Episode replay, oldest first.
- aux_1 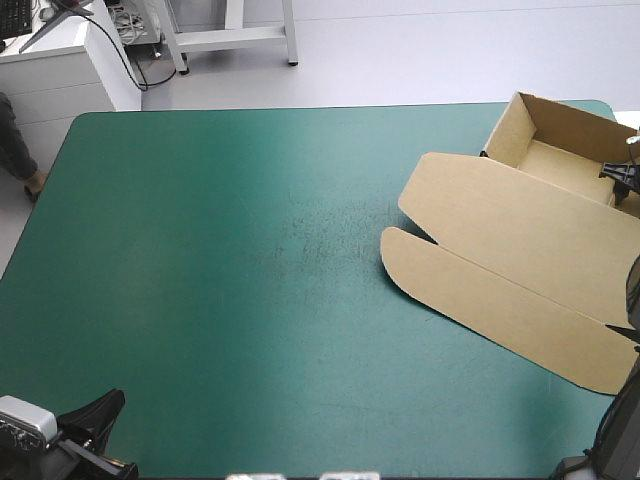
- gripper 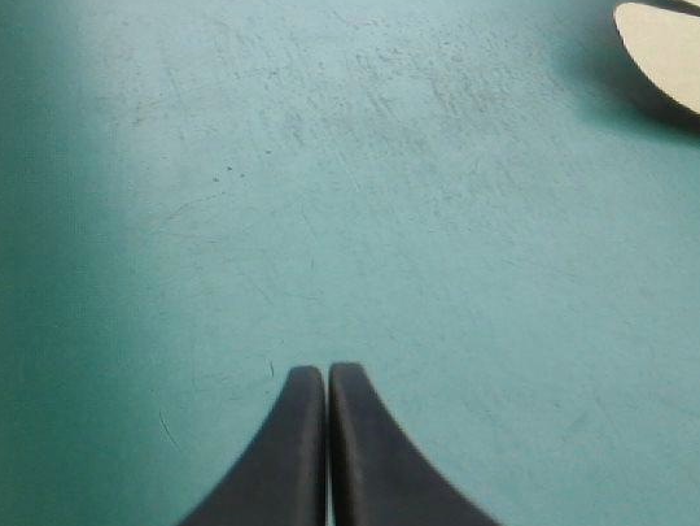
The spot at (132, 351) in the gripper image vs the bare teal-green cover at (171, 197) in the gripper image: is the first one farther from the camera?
no
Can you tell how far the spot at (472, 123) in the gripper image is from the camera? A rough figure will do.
about 47 centimeters
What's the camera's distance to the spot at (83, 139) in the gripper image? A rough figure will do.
about 40 centimeters
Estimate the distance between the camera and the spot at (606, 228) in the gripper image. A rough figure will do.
about 40 centimeters
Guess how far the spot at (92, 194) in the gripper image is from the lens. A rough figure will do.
about 37 centimeters
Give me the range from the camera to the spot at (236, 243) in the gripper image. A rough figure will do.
about 36 centimeters
